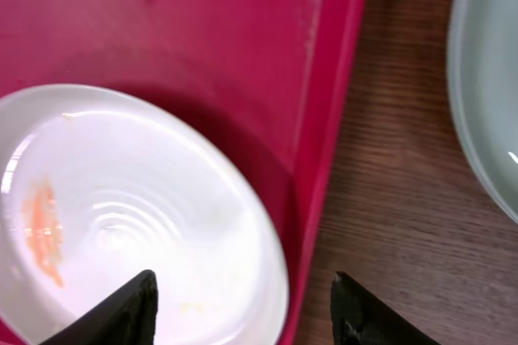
<question>Within 2 in, is the end effector aimed at the pale turquoise plate at [506, 105]?</question>
<answer>no</answer>
<question>How far is the pale turquoise plate at [506, 105] from me, looking through this camera, in inches?</question>
<answer>4.6</answer>
